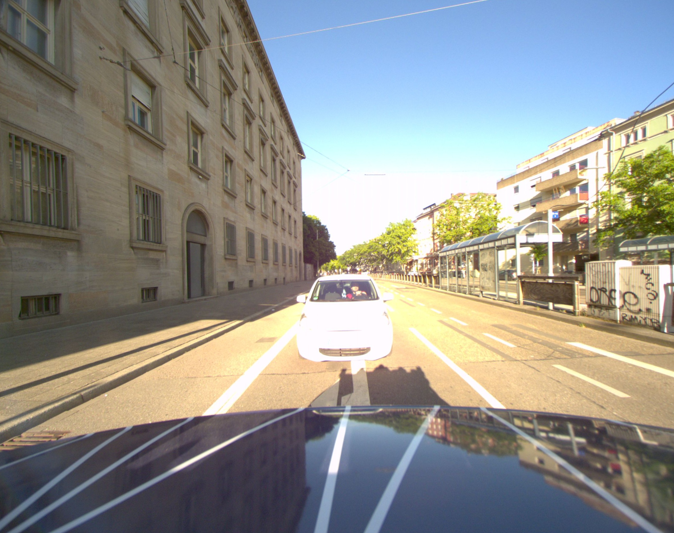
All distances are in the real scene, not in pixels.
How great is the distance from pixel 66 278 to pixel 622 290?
44.7 feet

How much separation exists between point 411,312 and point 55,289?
10437 millimetres

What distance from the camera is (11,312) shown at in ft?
19.9

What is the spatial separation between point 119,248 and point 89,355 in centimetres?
473

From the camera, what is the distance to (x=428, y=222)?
211ft

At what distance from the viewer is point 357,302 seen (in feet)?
17.6

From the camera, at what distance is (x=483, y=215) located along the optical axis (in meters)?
38.8

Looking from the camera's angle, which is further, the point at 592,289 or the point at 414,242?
the point at 414,242

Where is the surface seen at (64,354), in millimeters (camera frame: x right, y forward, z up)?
(-5395, 5383, -1742)

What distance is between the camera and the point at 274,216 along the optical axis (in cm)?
2736

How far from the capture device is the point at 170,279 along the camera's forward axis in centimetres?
1113

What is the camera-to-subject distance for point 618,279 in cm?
569

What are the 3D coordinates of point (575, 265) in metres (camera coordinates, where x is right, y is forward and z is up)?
(28.97, 30.56, 0.12)

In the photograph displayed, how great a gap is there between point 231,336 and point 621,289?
381 inches

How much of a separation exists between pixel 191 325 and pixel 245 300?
6.32 metres

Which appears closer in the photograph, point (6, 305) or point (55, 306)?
point (6, 305)

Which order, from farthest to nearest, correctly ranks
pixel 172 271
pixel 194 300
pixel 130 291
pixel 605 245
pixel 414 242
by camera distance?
pixel 414 242 > pixel 605 245 > pixel 194 300 > pixel 172 271 > pixel 130 291

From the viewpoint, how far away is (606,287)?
597cm

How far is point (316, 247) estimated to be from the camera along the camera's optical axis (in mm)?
53331

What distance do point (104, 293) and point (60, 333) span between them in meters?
1.54

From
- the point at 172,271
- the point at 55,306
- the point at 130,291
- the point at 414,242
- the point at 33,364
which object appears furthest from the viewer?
the point at 414,242

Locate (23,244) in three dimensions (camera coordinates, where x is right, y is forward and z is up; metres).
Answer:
(-7.16, 6.34, 0.48)

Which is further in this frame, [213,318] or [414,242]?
[414,242]
